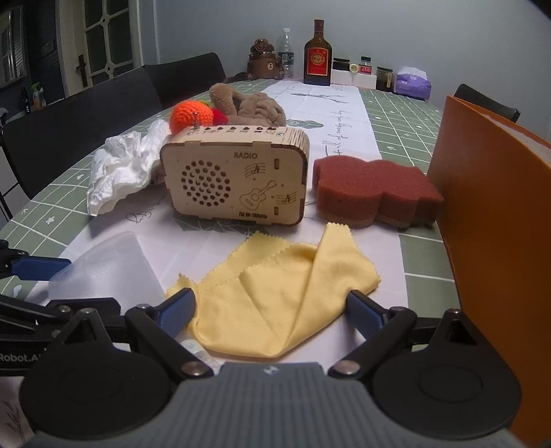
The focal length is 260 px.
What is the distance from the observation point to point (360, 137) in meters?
0.381

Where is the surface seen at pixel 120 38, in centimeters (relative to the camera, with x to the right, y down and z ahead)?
(-90.5, -115.1, 99.5)

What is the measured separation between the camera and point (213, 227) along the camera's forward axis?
211 millimetres

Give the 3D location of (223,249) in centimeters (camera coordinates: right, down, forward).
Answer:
(-3.7, 1.3, 19.2)

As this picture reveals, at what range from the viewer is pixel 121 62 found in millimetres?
1105

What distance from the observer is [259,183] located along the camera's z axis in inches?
7.33

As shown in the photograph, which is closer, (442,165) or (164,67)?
(442,165)

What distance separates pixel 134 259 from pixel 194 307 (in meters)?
0.083

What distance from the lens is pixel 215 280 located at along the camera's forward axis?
16.7 centimetres

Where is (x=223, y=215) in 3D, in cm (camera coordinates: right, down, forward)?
(-4.1, -1.4, 21.1)

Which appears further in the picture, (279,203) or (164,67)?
(164,67)

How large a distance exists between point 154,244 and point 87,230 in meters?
0.091

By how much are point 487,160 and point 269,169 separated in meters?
0.162

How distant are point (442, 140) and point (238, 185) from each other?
21.2cm

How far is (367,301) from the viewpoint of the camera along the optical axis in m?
0.115

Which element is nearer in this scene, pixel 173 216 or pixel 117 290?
pixel 117 290

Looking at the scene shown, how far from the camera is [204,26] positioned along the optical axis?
841mm

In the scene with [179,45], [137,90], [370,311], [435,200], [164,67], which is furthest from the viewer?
[179,45]

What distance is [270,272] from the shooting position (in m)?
0.171

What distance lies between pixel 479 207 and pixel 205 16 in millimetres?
1228

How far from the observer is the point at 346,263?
16.0cm

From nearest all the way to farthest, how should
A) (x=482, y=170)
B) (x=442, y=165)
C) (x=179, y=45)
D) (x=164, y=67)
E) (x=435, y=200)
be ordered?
(x=482, y=170) → (x=435, y=200) → (x=442, y=165) → (x=164, y=67) → (x=179, y=45)

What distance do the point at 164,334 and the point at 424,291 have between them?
0.168 metres
